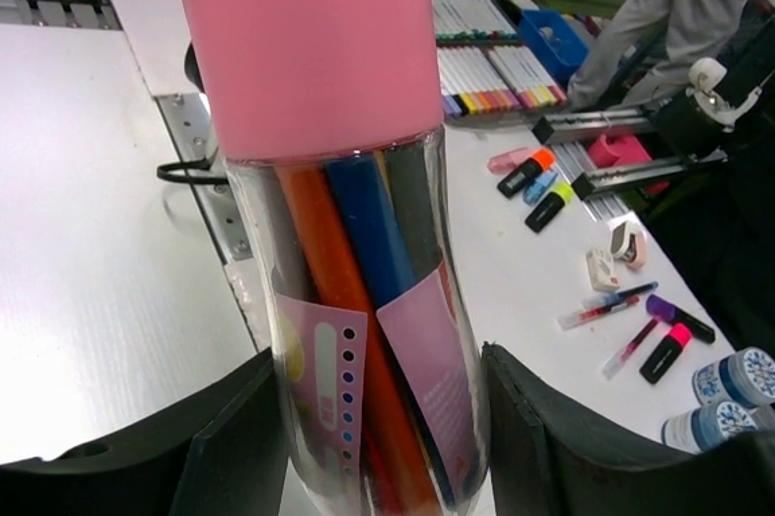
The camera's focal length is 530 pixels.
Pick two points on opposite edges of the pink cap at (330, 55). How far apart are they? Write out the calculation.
Real span ≈ 3.8 cm
Endpoints: (200, 69), (433, 45)
Apparent span = sqrt((433 - 200)^2 + (69 - 45)^2) = 234 px
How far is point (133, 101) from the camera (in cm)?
51.7
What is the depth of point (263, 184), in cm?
8.8
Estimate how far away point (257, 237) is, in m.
0.10
